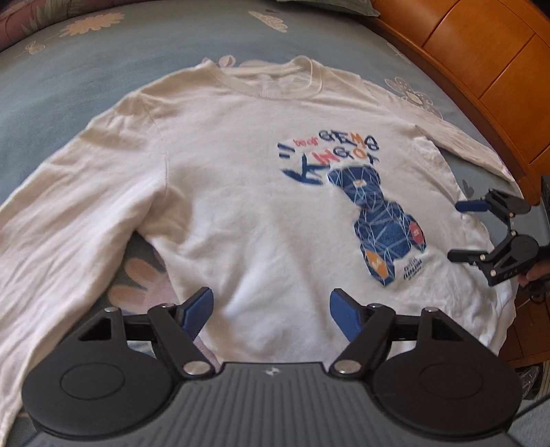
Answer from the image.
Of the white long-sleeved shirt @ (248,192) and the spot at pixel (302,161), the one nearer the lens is the white long-sleeved shirt @ (248,192).
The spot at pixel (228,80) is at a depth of 27 cm.
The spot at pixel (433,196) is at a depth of 29 cm.
